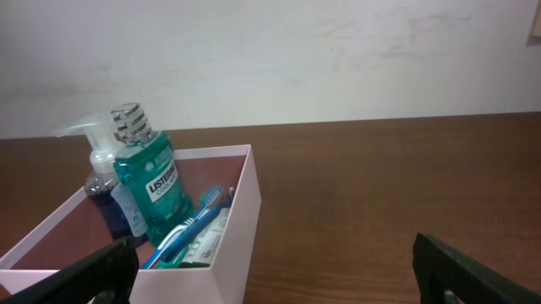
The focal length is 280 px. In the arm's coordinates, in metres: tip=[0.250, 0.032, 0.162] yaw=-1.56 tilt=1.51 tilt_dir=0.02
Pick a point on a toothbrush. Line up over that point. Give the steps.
Toothbrush: pixel (176, 232)
Spot straight below the gripper: below the picture
Offset right in the picture ~ -0.131 m
Offset up in the picture ~ 0.176 m
Picture right, in the arm's axes = (cos(yaw), sin(yaw)) = (cos(-1.56), sin(-1.56)) = (0.011, -1.000)
Picture up, in the arm's axes = (-sin(yaw), cos(yaw)) = (1.000, 0.011)
Move = offset right * picture right + offset up * picture up = -0.131 * (0.011, -1.000) + 0.176 * (1.000, 0.011) = (0.175, 0.133) m
New position = tip + move = (0.250, 0.032) + (0.175, 0.133) = (0.425, 0.165) m
Length of the move = sqrt(0.175**2 + 0.133**2) = 0.220 m
Already lined up (within 0.02 m)? 0.220 >= 0.02, so no
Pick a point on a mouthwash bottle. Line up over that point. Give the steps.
Mouthwash bottle: pixel (151, 191)
Spot straight below the gripper: below the picture
Offset right in the picture ~ -0.143 m
Offset up in the picture ~ 0.181 m
Picture right, in the arm's axes = (cos(yaw), sin(yaw)) = (cos(-1.56), sin(-1.56)) = (0.011, -1.000)
Picture up, in the arm's axes = (-sin(yaw), cos(yaw)) = (1.000, 0.011)
Move = offset right * picture right + offset up * picture up = -0.143 * (0.011, -1.000) + 0.181 * (1.000, 0.011) = (0.179, 0.145) m
New position = tip + move = (0.250, 0.032) + (0.179, 0.145) = (0.429, 0.177) m
Length of the move = sqrt(0.179**2 + 0.145**2) = 0.230 m
Already lined up (within 0.02 m)? 0.230 >= 0.02, so no
